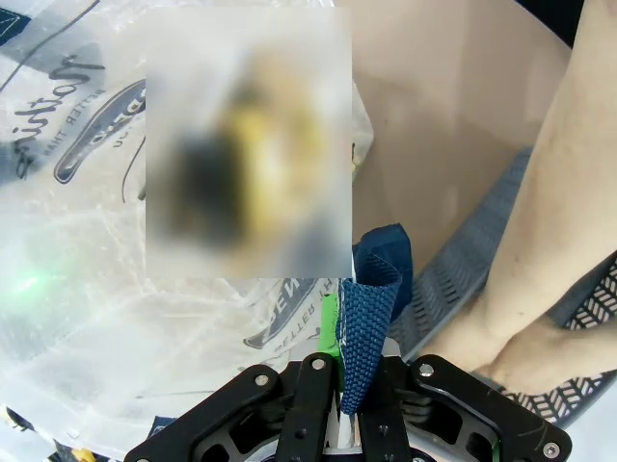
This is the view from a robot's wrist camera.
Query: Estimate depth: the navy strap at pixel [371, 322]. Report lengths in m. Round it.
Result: 0.10
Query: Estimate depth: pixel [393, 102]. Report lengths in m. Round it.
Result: 0.33
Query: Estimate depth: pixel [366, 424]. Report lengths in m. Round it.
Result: 0.08
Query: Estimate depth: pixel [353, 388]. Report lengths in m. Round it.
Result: 0.09
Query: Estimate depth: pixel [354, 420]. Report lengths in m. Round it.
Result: 0.09
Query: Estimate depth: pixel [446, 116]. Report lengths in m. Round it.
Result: 0.33
